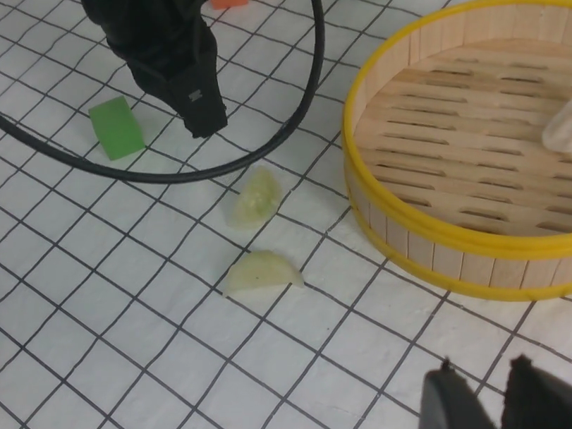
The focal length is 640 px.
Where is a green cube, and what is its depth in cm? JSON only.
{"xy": [117, 130], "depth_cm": 56.1}
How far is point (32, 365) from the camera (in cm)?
48.7
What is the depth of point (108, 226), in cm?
54.3
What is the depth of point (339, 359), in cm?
43.2
